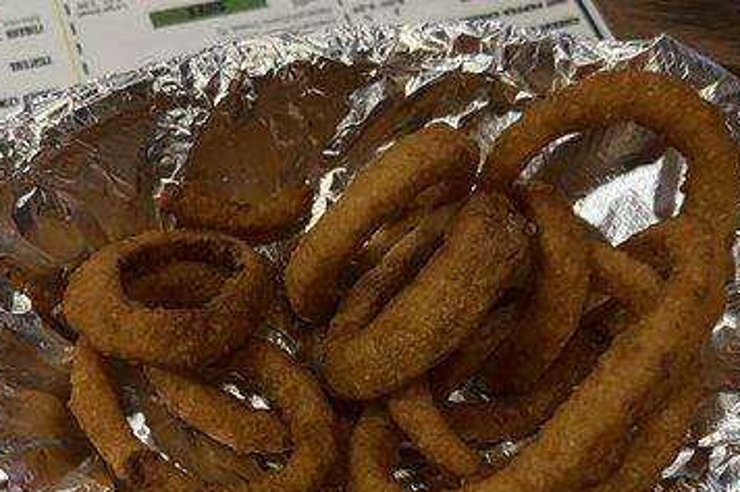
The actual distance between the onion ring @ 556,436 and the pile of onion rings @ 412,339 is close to 4.4 cm.
